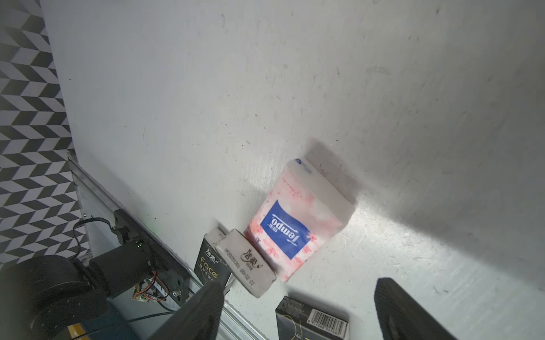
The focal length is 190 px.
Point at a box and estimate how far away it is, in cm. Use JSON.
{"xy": [303, 322], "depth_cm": 15.4}
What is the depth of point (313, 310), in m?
0.162
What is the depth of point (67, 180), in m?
0.417
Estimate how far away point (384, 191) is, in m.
0.113
